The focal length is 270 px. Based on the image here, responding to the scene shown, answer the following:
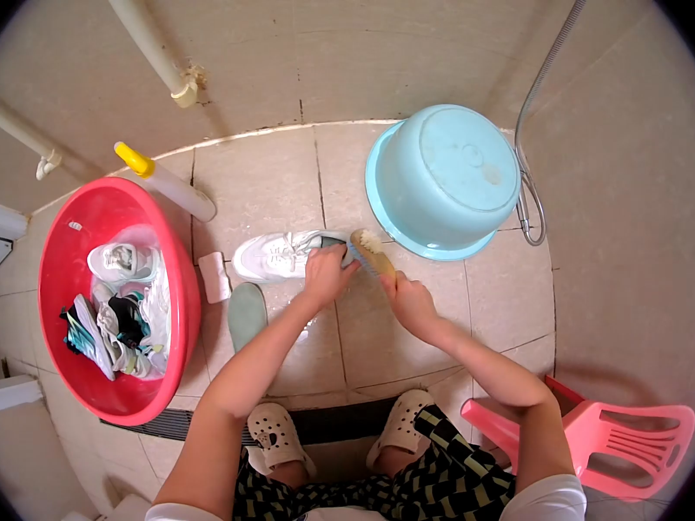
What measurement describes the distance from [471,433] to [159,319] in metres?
0.815

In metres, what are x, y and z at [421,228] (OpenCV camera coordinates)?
(0.161, -0.069, 0.570)

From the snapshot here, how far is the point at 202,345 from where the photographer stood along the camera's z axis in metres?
0.541

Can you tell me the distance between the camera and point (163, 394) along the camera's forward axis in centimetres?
33.2

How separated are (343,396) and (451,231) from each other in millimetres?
434

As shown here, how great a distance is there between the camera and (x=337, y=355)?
558 millimetres

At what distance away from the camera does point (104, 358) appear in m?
0.404

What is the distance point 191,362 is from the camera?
0.527 metres

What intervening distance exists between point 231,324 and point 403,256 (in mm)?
412

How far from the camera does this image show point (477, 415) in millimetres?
540

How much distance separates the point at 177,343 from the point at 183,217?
33.7 centimetres

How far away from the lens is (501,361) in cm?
32.5

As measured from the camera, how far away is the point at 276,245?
1.655 feet

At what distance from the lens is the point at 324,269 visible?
1.474 feet

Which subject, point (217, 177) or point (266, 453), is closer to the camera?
point (266, 453)

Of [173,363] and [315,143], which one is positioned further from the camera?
[315,143]

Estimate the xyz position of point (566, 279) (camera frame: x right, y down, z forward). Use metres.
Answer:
(0.617, 0.053, 0.565)

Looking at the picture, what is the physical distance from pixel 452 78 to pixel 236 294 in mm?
681

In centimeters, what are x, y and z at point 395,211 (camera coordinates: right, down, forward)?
(10.6, -10.6, 57.7)

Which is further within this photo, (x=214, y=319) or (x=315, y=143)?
(x=315, y=143)

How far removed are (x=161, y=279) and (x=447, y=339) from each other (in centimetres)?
52.9
